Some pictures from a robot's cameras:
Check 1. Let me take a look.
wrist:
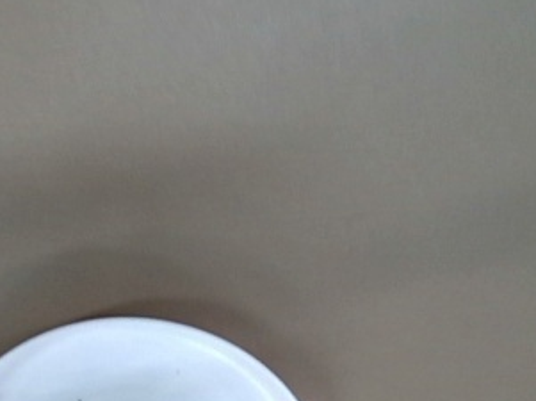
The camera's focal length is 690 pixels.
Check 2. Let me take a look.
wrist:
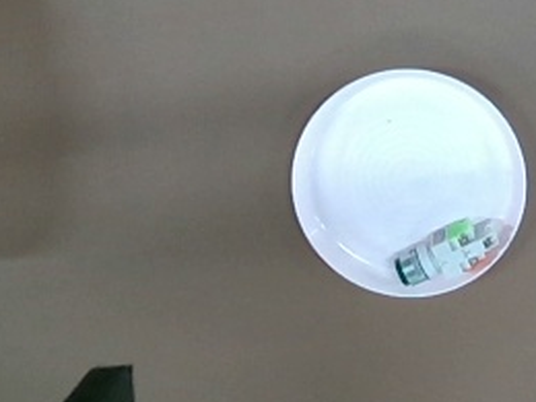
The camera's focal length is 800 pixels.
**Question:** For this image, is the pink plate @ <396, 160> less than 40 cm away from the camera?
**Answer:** no

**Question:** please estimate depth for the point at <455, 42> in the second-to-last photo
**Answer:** Close to 30 cm.

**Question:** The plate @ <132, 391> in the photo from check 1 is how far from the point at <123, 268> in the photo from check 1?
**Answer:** Estimated: 6 cm.

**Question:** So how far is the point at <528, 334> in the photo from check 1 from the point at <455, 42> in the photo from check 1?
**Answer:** Just about 14 cm.

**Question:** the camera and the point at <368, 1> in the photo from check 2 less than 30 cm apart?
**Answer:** no

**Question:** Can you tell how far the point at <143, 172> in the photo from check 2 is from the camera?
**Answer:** Depth: 69 cm.

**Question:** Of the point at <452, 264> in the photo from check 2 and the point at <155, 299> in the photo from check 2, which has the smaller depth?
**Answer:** The point at <452, 264> in the photo from check 2 is the nearer one.

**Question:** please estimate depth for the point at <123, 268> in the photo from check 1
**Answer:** Around 30 cm.

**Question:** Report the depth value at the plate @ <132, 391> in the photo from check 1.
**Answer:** Somewhere near 31 cm.

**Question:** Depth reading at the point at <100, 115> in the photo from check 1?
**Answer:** The depth is 29 cm.

